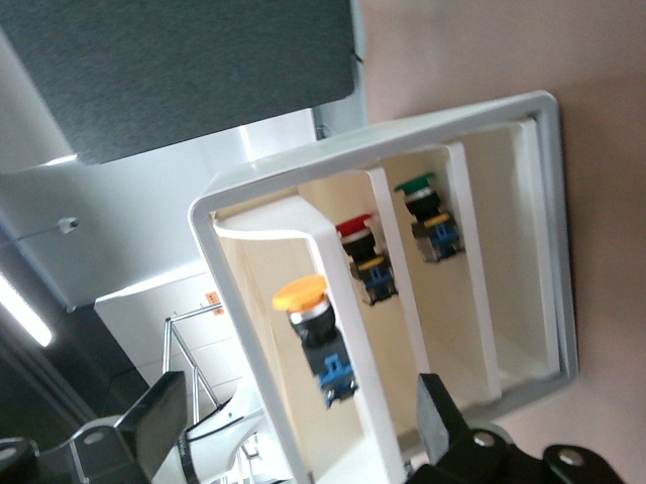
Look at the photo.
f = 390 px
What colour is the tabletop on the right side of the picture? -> The tabletop is a pinkish tan.
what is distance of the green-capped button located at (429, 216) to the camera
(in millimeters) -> Roughly 351 mm.
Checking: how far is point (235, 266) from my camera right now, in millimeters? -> Roughly 300 mm.
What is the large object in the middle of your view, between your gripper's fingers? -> It is a plastic tray divided into compartments.
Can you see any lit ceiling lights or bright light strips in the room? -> Yes, there is a bright light strip at the left of the view.
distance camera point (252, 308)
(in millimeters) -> Roughly 323 mm.
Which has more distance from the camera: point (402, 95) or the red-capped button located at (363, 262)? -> Point (402, 95).
